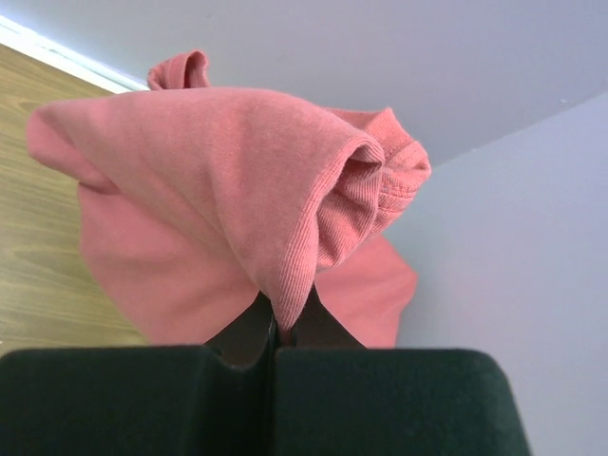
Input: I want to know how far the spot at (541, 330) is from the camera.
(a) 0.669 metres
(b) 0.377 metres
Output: b
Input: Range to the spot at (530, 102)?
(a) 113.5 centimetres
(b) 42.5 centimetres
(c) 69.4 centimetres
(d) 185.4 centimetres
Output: b
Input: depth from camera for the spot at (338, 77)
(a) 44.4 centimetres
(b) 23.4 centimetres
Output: a
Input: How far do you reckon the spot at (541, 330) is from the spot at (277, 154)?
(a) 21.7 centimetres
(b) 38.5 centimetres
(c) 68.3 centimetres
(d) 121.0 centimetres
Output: b
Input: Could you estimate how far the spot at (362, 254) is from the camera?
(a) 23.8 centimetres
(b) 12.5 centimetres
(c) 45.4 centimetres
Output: c
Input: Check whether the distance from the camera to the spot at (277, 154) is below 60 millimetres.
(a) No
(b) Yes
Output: a
